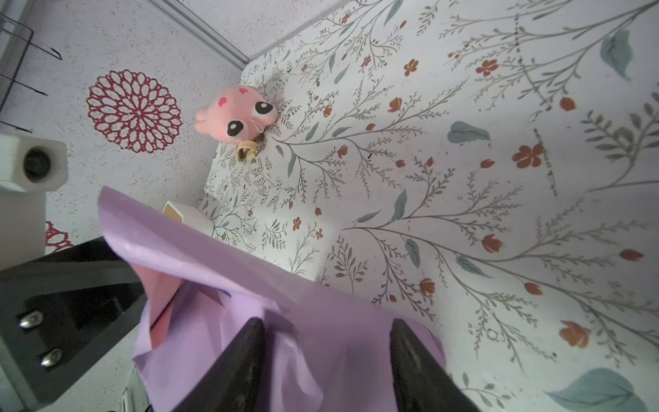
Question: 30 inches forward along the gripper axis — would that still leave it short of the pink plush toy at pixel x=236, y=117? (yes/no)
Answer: No

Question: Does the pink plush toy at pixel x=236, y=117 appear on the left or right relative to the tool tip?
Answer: Left, judging by the image.

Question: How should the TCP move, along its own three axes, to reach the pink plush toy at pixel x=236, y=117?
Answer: Go 5.7 inches to the left, 1.2 inches up and 13.2 inches forward.

